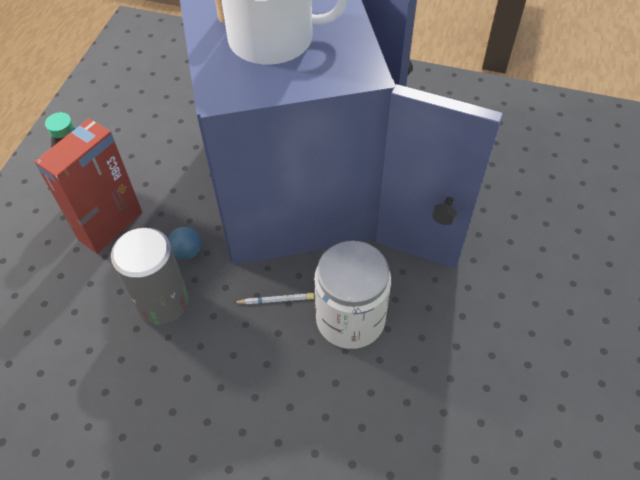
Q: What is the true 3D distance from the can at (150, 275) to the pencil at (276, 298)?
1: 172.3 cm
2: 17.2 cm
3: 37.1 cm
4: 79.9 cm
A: 2
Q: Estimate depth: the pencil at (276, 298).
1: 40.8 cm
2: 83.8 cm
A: 2
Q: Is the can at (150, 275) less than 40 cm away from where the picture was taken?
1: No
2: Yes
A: 1
